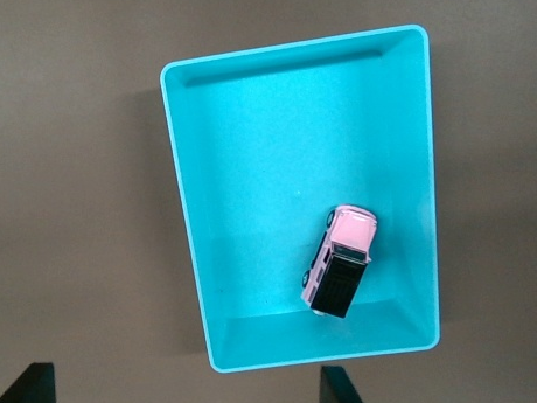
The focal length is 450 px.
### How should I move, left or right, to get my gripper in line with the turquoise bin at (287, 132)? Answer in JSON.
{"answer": "right"}

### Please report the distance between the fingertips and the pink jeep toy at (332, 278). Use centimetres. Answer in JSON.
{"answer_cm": 35.8}

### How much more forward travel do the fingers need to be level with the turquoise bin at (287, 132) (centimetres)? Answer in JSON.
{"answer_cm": 36.6}

